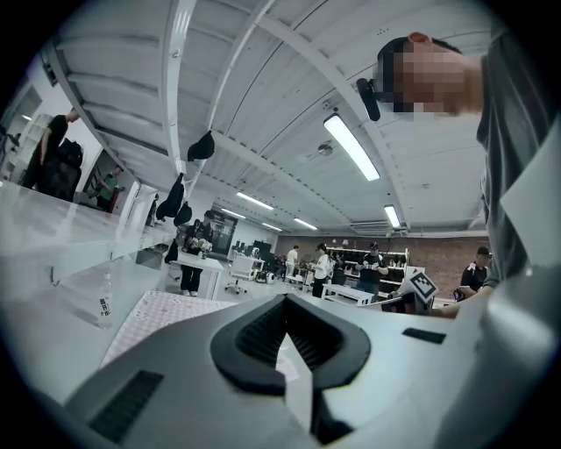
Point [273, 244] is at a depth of 5.0 metres.
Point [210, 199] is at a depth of 4.5 metres.
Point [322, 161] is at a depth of 2.2 metres.
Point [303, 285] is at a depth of 4.4 metres.
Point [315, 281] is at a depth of 2.9 metres.
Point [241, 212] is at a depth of 4.5 metres.
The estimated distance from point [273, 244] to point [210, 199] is 2.8 metres.
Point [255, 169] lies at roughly 2.9 metres from the camera.
